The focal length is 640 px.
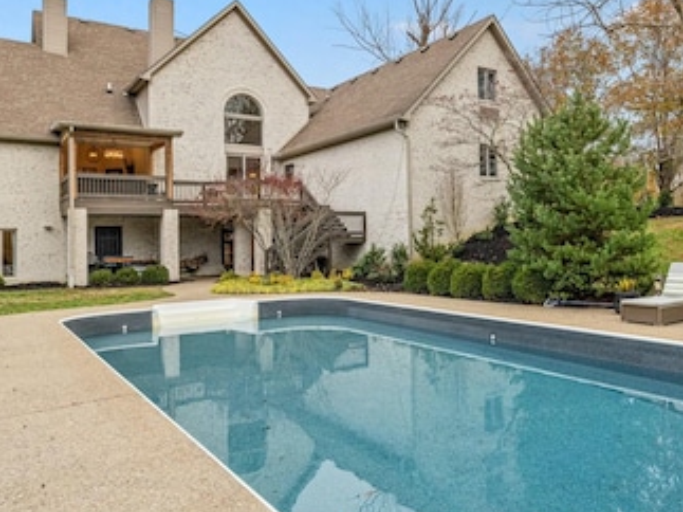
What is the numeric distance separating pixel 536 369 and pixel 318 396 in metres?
3.19

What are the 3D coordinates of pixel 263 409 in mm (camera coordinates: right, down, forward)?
(-856, 1733, 7449)

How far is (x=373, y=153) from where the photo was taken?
20044mm

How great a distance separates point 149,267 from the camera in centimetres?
2047

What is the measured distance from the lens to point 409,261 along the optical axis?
60.8 feet

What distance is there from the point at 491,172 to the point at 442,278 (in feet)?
21.1

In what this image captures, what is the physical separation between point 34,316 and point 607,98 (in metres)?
19.9

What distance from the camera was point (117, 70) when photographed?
24.2 meters

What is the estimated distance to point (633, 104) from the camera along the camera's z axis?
2309 centimetres

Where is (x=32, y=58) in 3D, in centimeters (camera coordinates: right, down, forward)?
(-1054, -686, 2321)

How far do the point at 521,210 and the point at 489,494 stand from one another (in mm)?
9136

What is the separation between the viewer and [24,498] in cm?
409

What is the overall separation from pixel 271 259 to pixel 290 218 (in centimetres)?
154

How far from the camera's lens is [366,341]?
38.7ft

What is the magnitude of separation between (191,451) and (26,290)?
17.0 meters

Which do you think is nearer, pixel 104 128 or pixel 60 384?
pixel 60 384

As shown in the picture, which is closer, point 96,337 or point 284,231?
point 96,337

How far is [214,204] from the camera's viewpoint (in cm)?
1878

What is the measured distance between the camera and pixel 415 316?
1280 cm

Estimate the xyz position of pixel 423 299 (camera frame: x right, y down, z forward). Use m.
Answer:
(1.98, 1.01, 15.00)

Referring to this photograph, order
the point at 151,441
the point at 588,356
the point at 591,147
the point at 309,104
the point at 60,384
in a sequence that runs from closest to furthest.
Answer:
the point at 151,441 → the point at 60,384 → the point at 588,356 → the point at 591,147 → the point at 309,104

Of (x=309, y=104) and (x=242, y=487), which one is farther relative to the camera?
(x=309, y=104)

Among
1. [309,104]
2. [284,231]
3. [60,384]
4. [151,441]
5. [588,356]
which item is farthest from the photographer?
[309,104]
